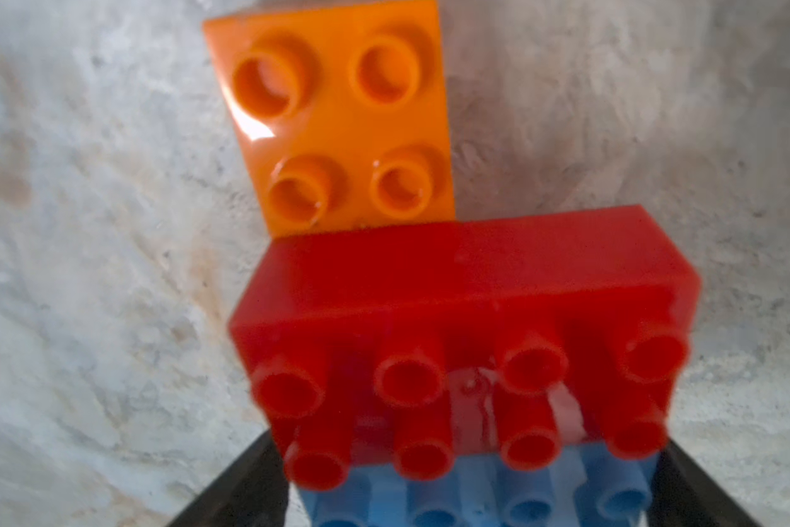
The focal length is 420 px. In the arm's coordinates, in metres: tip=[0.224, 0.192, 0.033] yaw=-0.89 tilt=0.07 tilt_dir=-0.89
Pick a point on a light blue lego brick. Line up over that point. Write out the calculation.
Light blue lego brick: at (602, 512)
Spot straight below the gripper: (454, 362)
Gap right in the picture ≈ 0.026 m
Gap up in the picture ≈ 0.005 m (as if seen from straight overhead; perspective puts the point's pixel below the landing spot)
Picture right, in the arm's axes = (cos(yaw), sin(yaw)) = (cos(-0.89), sin(-0.89)) = (0.629, -0.777)
Picture up, in the arm's axes = (-sin(yaw), cos(yaw)) = (0.777, 0.629)
Move = gap right × picture right + gap up × picture up = 0.026 × (0.629, -0.777) + 0.005 × (0.777, 0.629) = (0.020, -0.017) m
Target = tip + move = (0.224, 0.192) + (0.020, -0.017) = (0.244, 0.175) m
Length of the move = √(0.020² + (-0.017)²) = 0.026 m
Lined up before the move (within 0.02 m)? 0.026 ≥ 0.02, so no
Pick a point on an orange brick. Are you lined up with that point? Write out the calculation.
Orange brick: at (333, 76)
Spot straight below the gripper: (454, 362)
Gap right in the picture ≈ -0.019 m
Gap up in the picture ≈ 0.075 m
Picture right, in the arm's axes = (cos(yaw), sin(yaw)) = (cos(-0.89), sin(-0.89)) = (0.629, -0.777)
Picture up, in the arm's axes = (-sin(yaw), cos(yaw)) = (0.777, 0.629)
Move = gap right × picture right + gap up × picture up = -0.019 × (0.629, -0.777) + 0.075 × (0.777, 0.629) = (0.046, 0.062) m
Target = tip + move = (0.224, 0.192) + (0.046, 0.062) = (0.270, 0.254) m
Length of the move = √(0.046² + 0.062²) = 0.077 m
Lined up (within 0.02 m)? 0.077 ≥ 0.02, so no
